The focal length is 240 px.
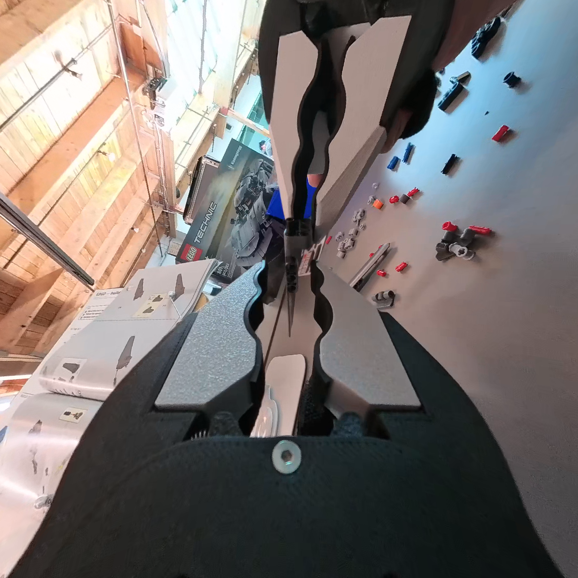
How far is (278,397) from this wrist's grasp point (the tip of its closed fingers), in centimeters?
29.1

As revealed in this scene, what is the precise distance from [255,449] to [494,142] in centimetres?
26.0

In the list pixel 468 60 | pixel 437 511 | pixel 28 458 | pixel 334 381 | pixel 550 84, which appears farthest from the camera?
pixel 28 458

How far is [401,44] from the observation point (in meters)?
0.104

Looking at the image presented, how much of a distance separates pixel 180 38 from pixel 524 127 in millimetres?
6313

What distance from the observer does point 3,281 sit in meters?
3.205

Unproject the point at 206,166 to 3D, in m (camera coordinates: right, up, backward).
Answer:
(-0.304, 0.447, -0.889)

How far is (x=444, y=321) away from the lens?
0.557 feet

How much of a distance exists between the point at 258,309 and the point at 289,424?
0.266 m

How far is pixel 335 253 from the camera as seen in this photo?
39.1cm

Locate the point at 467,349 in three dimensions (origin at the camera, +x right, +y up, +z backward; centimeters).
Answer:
(11.0, -3.7, -14.8)

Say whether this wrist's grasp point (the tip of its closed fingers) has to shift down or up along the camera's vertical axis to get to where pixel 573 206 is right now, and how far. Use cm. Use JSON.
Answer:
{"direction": "up", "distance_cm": 2.7}

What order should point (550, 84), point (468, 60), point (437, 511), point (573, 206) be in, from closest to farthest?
1. point (437, 511)
2. point (573, 206)
3. point (550, 84)
4. point (468, 60)

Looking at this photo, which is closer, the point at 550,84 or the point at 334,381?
the point at 334,381

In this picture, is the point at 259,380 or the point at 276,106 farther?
the point at 276,106

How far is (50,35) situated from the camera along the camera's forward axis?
2.321m

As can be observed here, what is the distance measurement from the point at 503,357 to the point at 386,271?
133 millimetres

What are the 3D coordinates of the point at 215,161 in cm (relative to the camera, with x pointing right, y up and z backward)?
(-26.7, 46.6, -88.6)

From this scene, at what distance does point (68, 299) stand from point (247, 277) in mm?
6319

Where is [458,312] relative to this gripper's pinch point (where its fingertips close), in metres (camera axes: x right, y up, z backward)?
(0.114, -0.032, -0.011)

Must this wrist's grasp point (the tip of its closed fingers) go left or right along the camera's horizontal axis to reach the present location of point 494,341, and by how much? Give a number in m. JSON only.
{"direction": "right", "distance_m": 0.116}

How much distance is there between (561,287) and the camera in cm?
11.9

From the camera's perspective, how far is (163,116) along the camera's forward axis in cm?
384.2

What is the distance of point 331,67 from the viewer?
0.134 metres

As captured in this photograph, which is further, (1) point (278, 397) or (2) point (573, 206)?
(1) point (278, 397)

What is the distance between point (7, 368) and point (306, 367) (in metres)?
4.575

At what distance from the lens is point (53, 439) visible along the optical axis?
27.9cm
